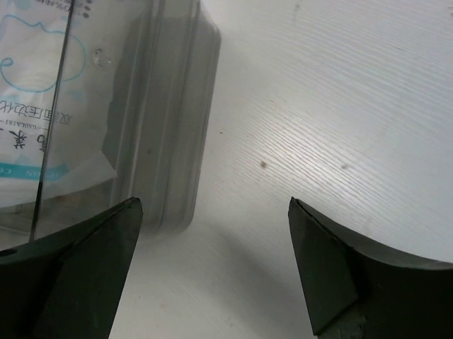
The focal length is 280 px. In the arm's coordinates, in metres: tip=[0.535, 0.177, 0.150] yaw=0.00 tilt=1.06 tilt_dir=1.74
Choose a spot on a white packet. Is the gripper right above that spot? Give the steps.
White packet: pixel (35, 85)
Spot straight below the gripper: (258, 209)
Gap right in the image ≈ -0.091 m
Gap up in the image ≈ 0.064 m
Image right, in the arm's axes = (cos(yaw), sin(yaw)) = (cos(0.00), sin(0.00)) = (1.000, 0.000)
Image up, in the arm's axes = (-sin(yaw), cos(yaw)) = (0.000, 1.000)
Move = gap right × image right + gap up × image up = -0.091 × (1.000, 0.000) + 0.064 × (0.000, 1.000) = (-0.091, 0.064) m
Target = tip + move = (0.535, 0.177) + (-0.091, 0.064) = (0.444, 0.241) m
Length of the move = √((-0.091)² + 0.064²) = 0.111 m
Lined up (within 0.02 m)? 0.111 ≥ 0.02, so no
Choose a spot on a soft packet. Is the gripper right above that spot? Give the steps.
Soft packet: pixel (35, 106)
Spot straight below the gripper: (258, 209)
Gap right in the image ≈ -0.092 m
Gap up in the image ≈ 0.053 m
Image right, in the arm's axes = (cos(yaw), sin(yaw)) = (cos(0.00), sin(0.00)) = (1.000, 0.000)
Image up, in the arm's axes = (-sin(yaw), cos(yaw)) = (0.000, 1.000)
Move = gap right × image right + gap up × image up = -0.092 × (1.000, 0.000) + 0.053 × (0.000, 1.000) = (-0.092, 0.053) m
Target = tip + move = (0.535, 0.177) + (-0.092, 0.053) = (0.443, 0.230) m
Length of the move = √((-0.092)² + 0.053²) = 0.106 m
Lined up (within 0.02 m)? 0.106 ≥ 0.02, so no
